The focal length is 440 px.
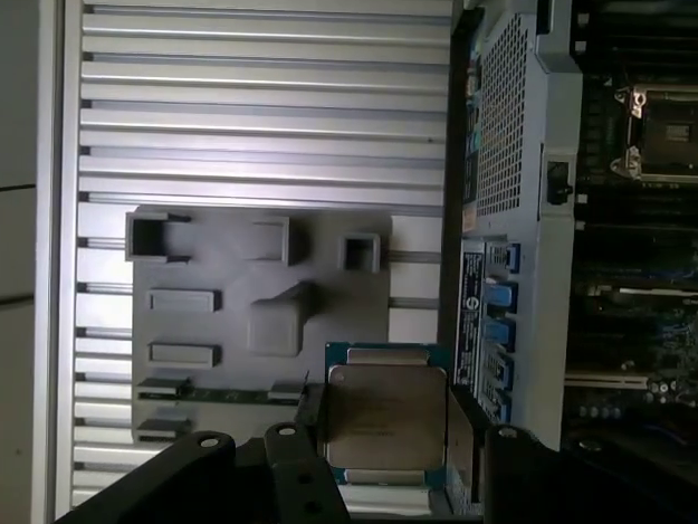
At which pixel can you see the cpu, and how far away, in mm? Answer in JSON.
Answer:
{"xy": [384, 411], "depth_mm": 159}

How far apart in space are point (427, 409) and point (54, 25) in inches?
17.37

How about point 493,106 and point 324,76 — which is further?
point 324,76

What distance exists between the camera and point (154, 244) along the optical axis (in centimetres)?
36.9

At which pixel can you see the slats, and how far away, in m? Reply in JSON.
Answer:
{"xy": [261, 104], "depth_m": 0.376}

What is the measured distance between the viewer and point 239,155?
37.9 centimetres

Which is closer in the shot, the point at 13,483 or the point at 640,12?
the point at 640,12

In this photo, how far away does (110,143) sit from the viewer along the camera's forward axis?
1.253 feet

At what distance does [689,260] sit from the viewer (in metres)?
0.348

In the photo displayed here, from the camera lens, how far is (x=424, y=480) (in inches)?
6.27

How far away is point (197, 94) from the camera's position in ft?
1.241

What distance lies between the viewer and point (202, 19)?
0.376 metres

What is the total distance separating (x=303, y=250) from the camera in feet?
1.223

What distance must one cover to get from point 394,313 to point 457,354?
0.062 m

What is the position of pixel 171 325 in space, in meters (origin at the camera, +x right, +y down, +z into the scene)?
(-0.152, 0.055, 0.377)

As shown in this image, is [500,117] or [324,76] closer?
[500,117]

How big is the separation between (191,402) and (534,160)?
308mm

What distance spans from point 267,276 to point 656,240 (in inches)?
12.48

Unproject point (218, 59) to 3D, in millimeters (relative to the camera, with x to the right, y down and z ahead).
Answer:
(-112, -172, 377)
